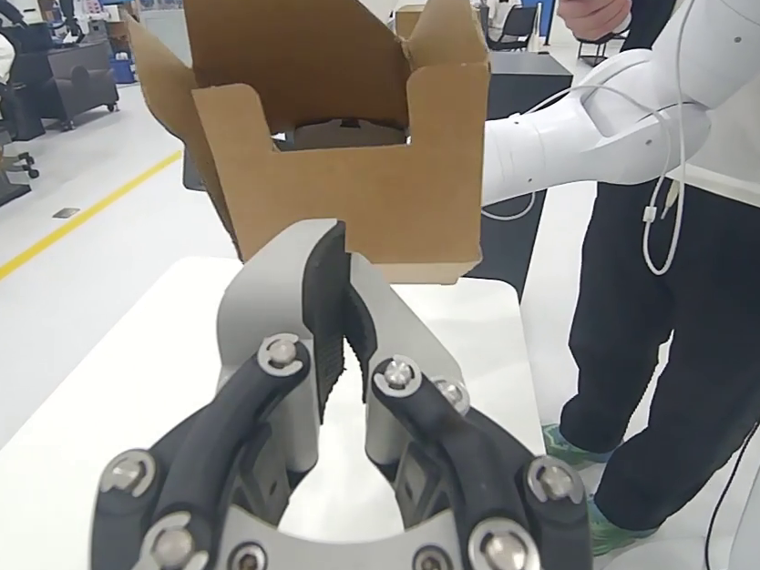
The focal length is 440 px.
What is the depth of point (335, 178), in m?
0.143
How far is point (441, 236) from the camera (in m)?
0.152
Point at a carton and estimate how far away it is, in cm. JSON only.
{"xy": [343, 100], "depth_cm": 17.0}
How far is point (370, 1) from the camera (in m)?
1.108
